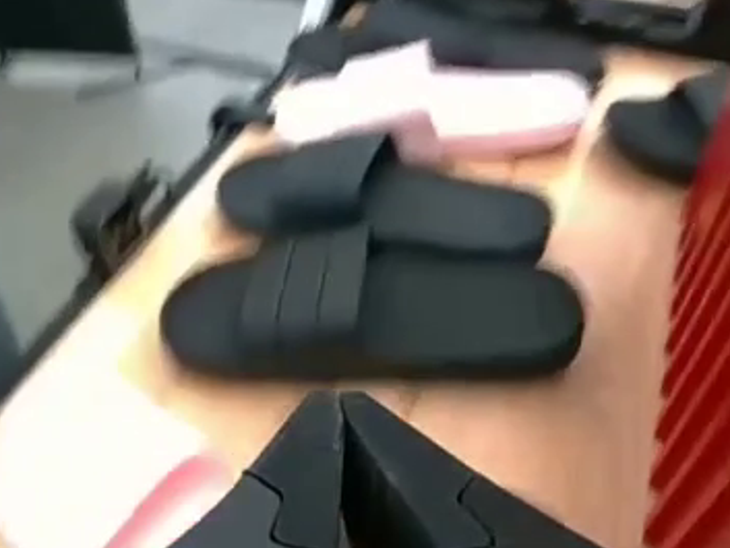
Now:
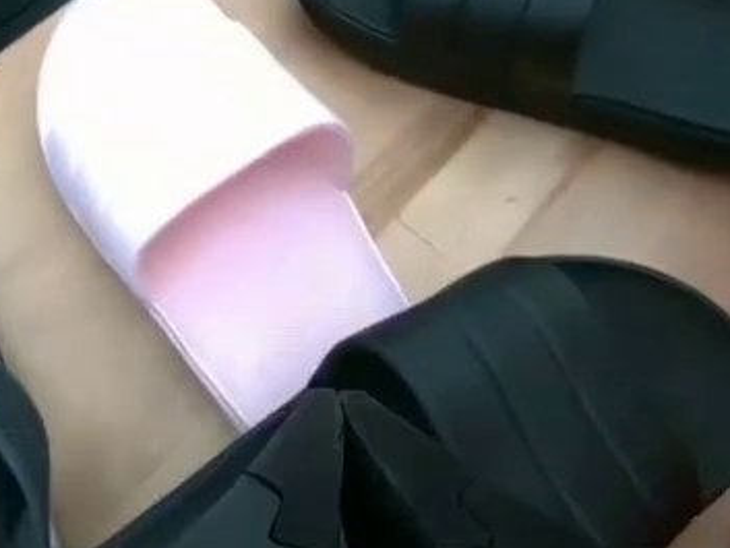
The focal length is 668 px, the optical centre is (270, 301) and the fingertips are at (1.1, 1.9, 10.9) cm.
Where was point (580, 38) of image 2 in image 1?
[361, 326]
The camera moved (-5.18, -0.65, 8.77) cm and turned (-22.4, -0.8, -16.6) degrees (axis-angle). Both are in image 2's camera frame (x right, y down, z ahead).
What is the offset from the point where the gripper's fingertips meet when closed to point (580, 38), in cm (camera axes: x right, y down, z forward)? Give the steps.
Same point in image 1: (361, 326)
Lens distortion: small
With the camera's turn undone = (361, 326) rotated by (22.4, 0.8, 16.6) degrees = (404, 87)
Shift in x = 404 - 580 = -176 px
Pixels from centre = 404 - 270 = 134 px
Depth = (focal length * move right - pixels from centre * move ahead) / shift = (668 * (-5.18) - 134 * 8.77) / (-176) = (-3460.24 - 1175.18) / (-176) = -4635.42 / (-176) = 26.3 cm
Right of the camera: about 12.4 cm
Down from the camera: about -10.5 cm
Offset = (right, down, depth) - fingertips = (12.4, -10.5, 26.3) - (1.1, 1.9, 10.9) = (11.3, -12.4, 15.4) cm
Would the fingertips close on that exact spot? no
